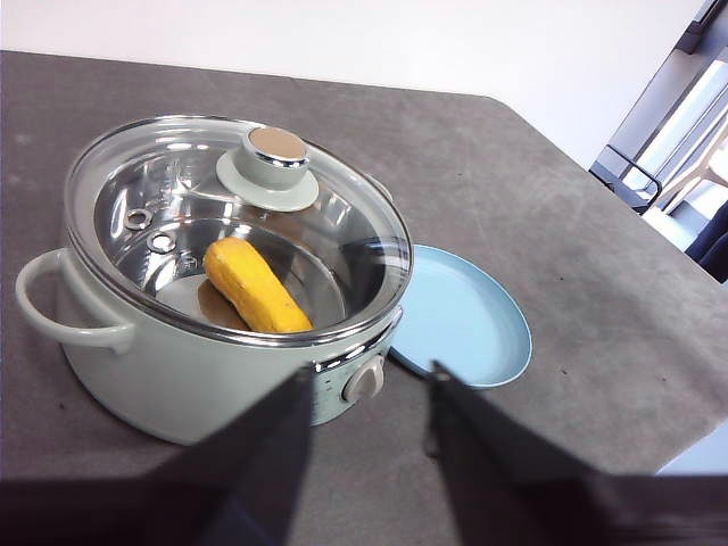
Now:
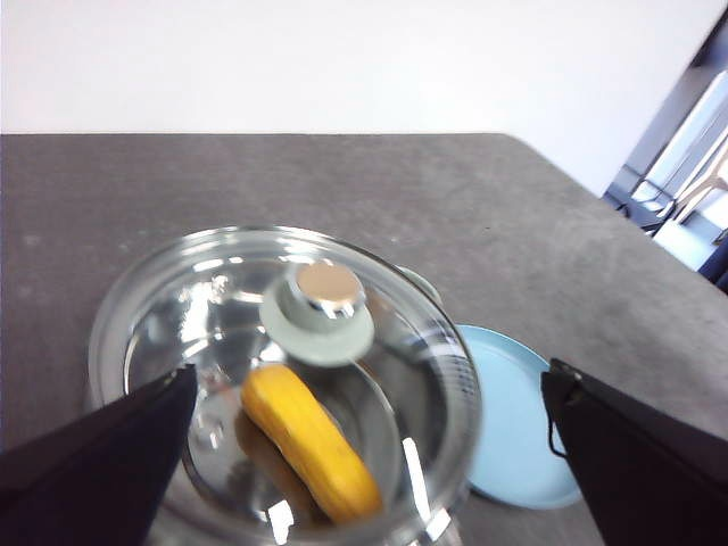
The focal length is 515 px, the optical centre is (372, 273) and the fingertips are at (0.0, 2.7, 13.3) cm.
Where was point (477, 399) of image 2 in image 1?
[409, 268]
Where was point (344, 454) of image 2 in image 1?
[291, 308]
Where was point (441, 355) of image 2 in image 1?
[384, 236]
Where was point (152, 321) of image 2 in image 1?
[124, 191]
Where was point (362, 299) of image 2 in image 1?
[308, 160]
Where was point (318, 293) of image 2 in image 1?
[268, 149]
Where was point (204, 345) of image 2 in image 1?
[175, 226]
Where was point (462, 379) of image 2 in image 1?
[399, 252]
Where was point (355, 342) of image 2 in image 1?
[301, 198]
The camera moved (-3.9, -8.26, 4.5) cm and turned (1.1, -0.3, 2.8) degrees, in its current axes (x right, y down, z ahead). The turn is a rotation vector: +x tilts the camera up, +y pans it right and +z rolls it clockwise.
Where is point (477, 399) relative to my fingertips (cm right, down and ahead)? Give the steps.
In image 1: (409, 268)
Lens distortion: small
Without the rotation = (409, 268) rotated by (-1.1, 0.3, -2.8) degrees = (412, 276)
Disparity in y = 276 - 399 = -123 px
Pixels from centre = 276 - 273 = 3 px
Depth = (focal length × move down - pixels from centre × move ahead) / disparity = (515 × (-8.26) - 3 × 4.5) / (-123) = (-4253.9 - 13.5) / (-123) = -4267.4 / (-123) = 34.7 cm
Right of the camera = (x - centre x) × depth / focal length = (477 - 372) × 34.7 / 515 = 7.1 cm
Down from the camera = (y - centre y) × depth / focal length = (399 - 273) × 34.7 / 515 = 8.5 cm
Offset = (right, down, depth) - fingertips = (7.1, 8.5, 34.7) - (0.0, 2.7, 13.3) = (7.1, 5.8, 21.4) cm
Between the fingers? no
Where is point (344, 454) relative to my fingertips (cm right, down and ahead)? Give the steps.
In image 1: (291, 308)
Lens distortion: small
Without the rotation = (291, 308) rotated by (-1.1, 0.3, -2.8) degrees = (296, 322)
Disparity in y = 322 - 454 = -132 px
Pixels from centre = 322 - 273 = 49 px
Depth = (focal length × move down - pixels from centre × move ahead) / disparity = (515 × (-8.26) - 49 × 4.5) / (-132) = (-4253.9 - 220.5) / (-132) = -4474.4 / (-132) = 33.9 cm
Right of the camera = (x - centre x) × depth / focal length = (344 - 372) × 33.9 / 515 = -1.8 cm
Down from the camera = (y - centre y) × depth / focal length = (454 - 273) × 33.9 / 515 = 11.9 cm
Offset = (right, down, depth) - fingertips = (-1.8, 11.9, 33.9) - (0.0, 2.7, 13.3) = (-1.8, 9.2, 20.6) cm
Between the fingers? no
